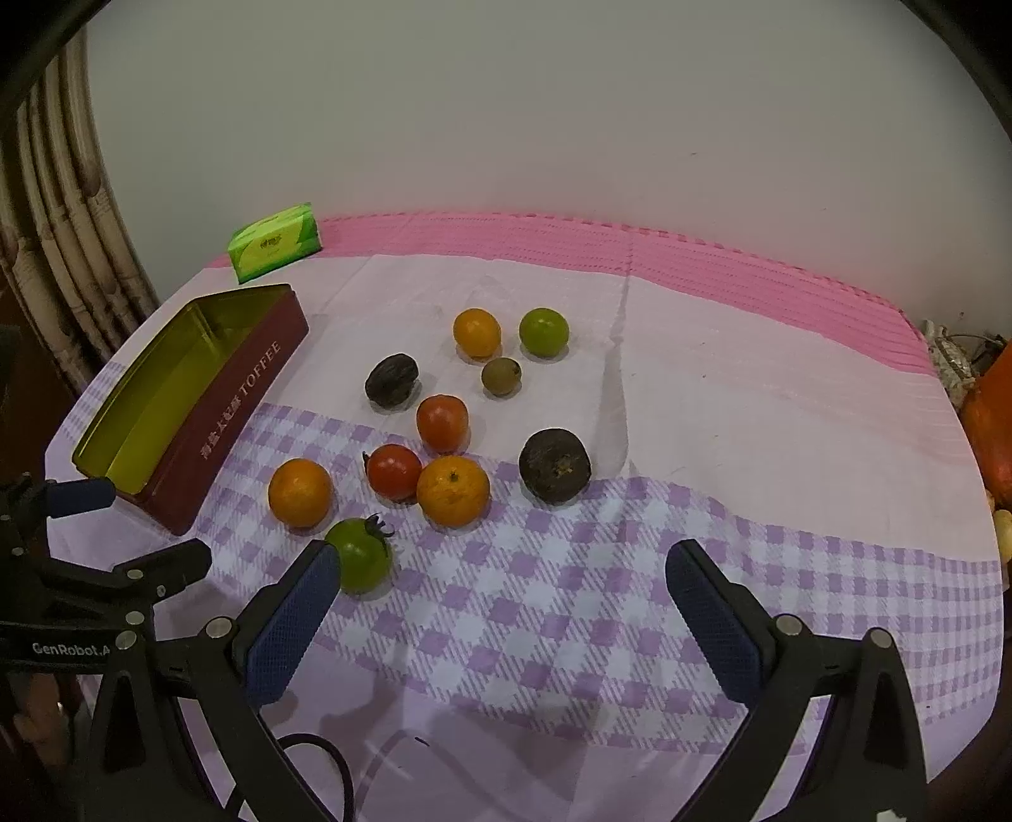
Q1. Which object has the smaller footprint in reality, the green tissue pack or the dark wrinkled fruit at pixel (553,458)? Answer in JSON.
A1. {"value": "dark wrinkled fruit"}

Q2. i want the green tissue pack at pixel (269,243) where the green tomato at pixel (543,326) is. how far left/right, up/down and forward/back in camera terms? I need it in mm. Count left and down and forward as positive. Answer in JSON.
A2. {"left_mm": -347, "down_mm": 177, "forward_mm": -142}

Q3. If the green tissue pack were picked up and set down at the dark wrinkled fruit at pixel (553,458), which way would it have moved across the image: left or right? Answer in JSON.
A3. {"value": "right"}

